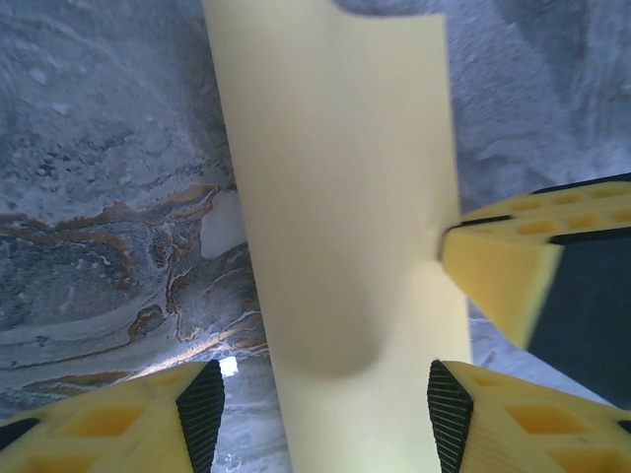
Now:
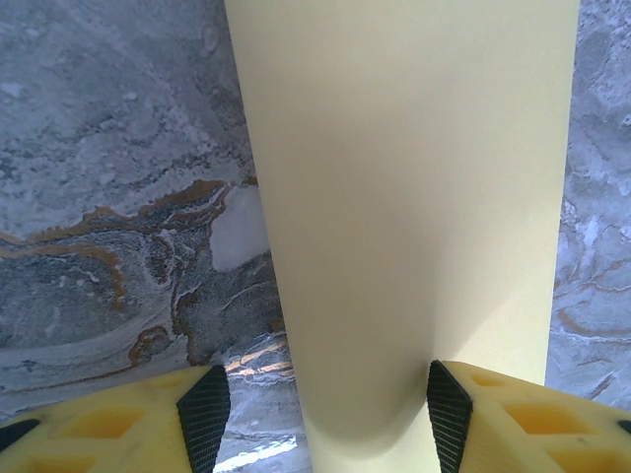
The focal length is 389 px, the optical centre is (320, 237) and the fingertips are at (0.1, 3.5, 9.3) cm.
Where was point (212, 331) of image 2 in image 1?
[198, 310]
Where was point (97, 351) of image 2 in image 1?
[102, 327]
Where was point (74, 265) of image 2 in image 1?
[91, 250]
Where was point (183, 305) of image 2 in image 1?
[176, 287]
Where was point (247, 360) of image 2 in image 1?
[225, 336]
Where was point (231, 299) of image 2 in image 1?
[214, 282]
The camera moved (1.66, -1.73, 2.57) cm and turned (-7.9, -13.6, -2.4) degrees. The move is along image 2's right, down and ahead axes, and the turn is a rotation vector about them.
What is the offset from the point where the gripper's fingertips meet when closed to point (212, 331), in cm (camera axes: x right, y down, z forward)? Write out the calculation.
Match in image 1: (198, 310)
Lens distortion: small
Without the rotation = (198, 310) rotated by (7.9, 13.6, 2.4) degrees = (294, 250)
Disparity in x = 294 - 212 = 82 px
Pixels from centre = 294 - 320 = -26 px
Depth = (focal length · move right - pixels from centre · move ahead) / disparity = (389 · 1.66 - (-26) · 2.57) / 82 = (645.74 - (-66.82)) / 82 = 712.56 / 82 = 8.7 cm
Right of the camera = (x - centre x) · depth / focal length = (212 - 320) · 8.7 / 389 = -2.4 cm
Down from the camera = (y - centre y) · depth / focal length = (331 - 237) · 8.7 / 389 = 2.1 cm
From the fingertips = (right, down, depth) - fingertips = (-2.4, 2.1, 8.7) - (0.1, 3.5, 9.3) = (-2.5, -1.4, -0.6) cm
Between the fingers? maybe
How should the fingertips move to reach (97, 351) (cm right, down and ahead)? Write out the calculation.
Match in image 1: (102, 327)
Lens distortion: small
Without the rotation = (102, 327) rotated by (7.9, 13.6, 2.4) degrees = (212, 260)
Disparity in x = 212 - 97 = 115 px
Pixels from centre = 212 - 320 = -108 px
Depth = (focal length · move right - pixels from centre · move ahead) / disparity = (389 · 1.66 - (-108) · 2.57) / 115 = (645.74 - (-277.56)) / 115 = 923.3 / 115 = 8.0 cm
Right of the camera = (x - centre x) · depth / focal length = (97 - 320) · 8.0 / 389 = -4.6 cm
Down from the camera = (y - centre y) · depth / focal length = (351 - 237) · 8.0 / 389 = 2.3 cm
From the fingertips = (right, down, depth) - fingertips = (-4.6, 2.3, 8.0) - (0.1, 3.5, 9.3) = (-4.7, -1.2, -1.3) cm
Between the fingers? maybe
